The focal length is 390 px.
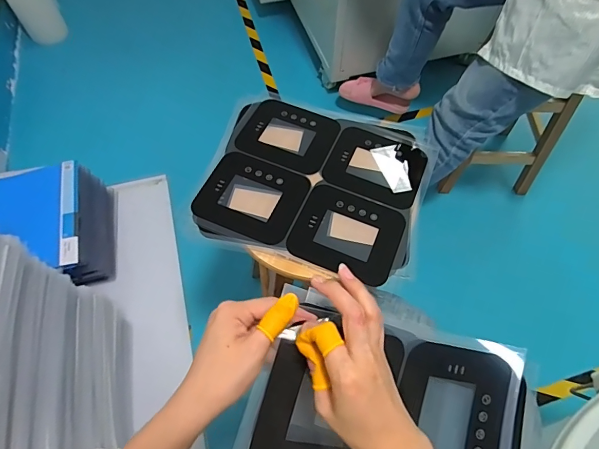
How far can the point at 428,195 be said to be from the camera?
1390mm

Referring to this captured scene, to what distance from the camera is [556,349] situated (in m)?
1.696

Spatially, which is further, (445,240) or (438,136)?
(445,240)

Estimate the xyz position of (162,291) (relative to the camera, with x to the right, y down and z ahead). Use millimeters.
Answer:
(-435, 212, 1283)

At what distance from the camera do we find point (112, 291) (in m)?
1.185

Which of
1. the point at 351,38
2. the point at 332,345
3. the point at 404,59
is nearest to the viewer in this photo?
the point at 332,345

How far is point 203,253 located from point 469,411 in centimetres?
91.3

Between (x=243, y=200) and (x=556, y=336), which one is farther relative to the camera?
(x=556, y=336)

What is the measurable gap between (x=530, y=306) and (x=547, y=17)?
57.30 inches

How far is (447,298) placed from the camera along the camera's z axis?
68.68 inches

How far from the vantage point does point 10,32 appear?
1781 millimetres

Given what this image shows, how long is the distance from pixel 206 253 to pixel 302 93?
77.8cm

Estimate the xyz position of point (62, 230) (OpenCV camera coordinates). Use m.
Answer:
(-0.605, 0.015, 1.037)

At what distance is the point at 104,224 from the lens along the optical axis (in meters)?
1.194

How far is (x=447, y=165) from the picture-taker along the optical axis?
3.250 feet

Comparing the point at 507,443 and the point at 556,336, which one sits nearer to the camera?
the point at 507,443

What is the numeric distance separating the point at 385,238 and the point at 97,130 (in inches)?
69.27

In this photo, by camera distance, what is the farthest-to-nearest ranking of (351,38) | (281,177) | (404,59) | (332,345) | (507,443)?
(351,38) > (404,59) > (281,177) > (507,443) > (332,345)

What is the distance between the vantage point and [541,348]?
5.681 feet

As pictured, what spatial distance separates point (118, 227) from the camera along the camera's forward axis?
1279 mm

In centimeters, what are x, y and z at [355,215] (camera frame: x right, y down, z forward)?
(8.3, -1.3, 57.1)

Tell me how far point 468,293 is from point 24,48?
228.6 cm
